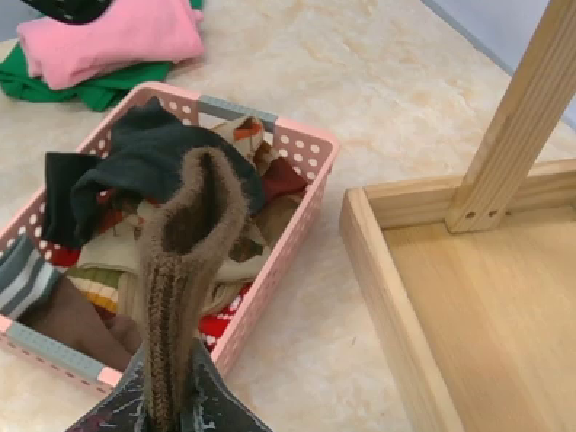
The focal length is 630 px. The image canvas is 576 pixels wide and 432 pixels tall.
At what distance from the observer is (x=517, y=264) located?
59.2 cm

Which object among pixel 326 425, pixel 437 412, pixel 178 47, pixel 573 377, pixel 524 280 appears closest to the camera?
pixel 437 412

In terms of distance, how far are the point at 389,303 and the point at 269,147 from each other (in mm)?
188

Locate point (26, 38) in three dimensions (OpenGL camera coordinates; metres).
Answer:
(-0.298, 0.203, -0.698)

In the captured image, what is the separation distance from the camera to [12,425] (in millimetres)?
454

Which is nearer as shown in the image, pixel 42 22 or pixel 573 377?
pixel 573 377

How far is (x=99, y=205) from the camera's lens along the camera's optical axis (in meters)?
0.513

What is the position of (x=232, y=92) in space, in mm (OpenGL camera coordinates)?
(-68, 143, -747)

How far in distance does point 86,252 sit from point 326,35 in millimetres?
462

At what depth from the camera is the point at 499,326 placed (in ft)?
1.786

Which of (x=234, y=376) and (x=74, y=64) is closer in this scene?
(x=234, y=376)

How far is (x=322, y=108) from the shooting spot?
0.735 m

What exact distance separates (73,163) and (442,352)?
0.342 m

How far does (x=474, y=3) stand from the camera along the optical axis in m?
0.858

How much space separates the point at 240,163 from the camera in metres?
0.528

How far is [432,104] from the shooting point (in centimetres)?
75.1

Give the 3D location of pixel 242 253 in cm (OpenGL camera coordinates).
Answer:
(-3.9, -3.2, -51.9)

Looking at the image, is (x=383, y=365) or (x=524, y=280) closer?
(x=383, y=365)

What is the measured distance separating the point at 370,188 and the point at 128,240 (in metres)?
0.218

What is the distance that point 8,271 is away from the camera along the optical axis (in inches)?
18.48

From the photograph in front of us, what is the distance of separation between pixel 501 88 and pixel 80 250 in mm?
513

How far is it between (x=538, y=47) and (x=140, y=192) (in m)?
0.309

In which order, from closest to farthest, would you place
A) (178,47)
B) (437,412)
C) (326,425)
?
(437,412)
(326,425)
(178,47)
